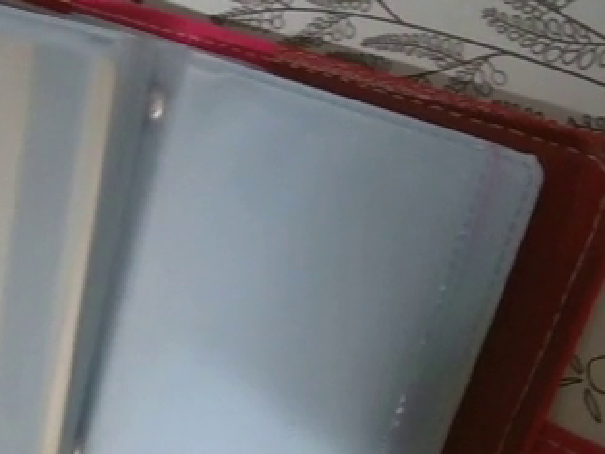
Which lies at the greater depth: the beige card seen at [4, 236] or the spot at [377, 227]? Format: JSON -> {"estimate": "beige card seen at [4, 236]"}
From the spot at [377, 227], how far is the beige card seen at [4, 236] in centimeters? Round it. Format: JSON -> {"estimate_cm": 7}
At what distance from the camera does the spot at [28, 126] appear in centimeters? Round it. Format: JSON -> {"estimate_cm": 14}
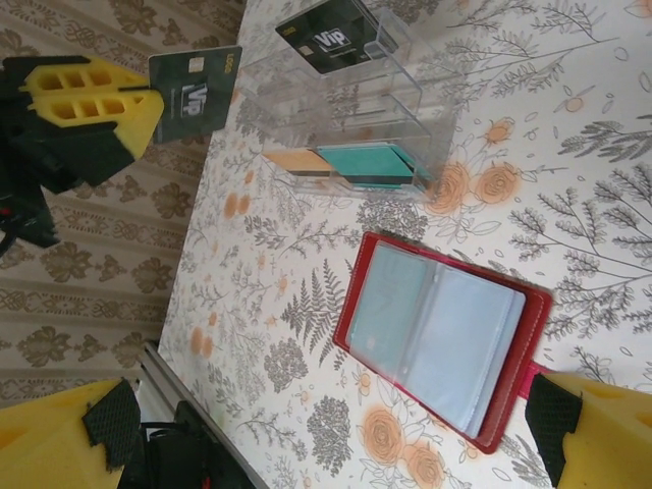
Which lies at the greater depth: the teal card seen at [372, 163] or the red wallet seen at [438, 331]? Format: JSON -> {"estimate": "teal card"}
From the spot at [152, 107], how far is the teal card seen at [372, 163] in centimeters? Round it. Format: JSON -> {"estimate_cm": 16}
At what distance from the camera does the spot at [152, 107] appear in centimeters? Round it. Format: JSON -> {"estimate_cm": 23}
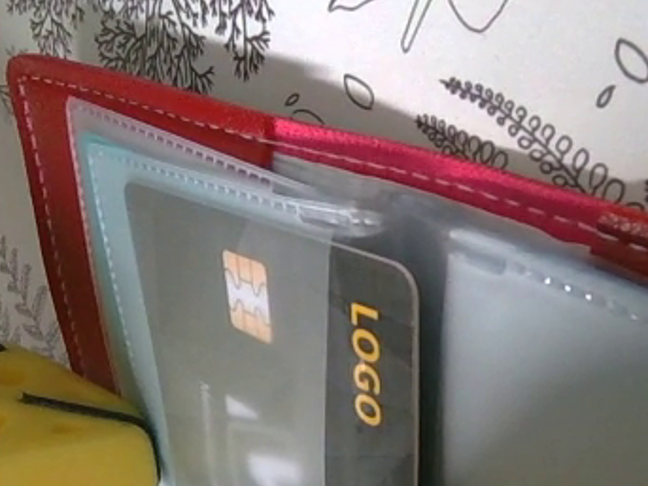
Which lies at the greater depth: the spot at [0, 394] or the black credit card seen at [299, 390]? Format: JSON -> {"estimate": "spot at [0, 394]"}
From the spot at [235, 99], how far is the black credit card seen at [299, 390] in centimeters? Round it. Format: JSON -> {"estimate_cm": 4}
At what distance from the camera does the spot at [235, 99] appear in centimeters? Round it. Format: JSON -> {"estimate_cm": 11}
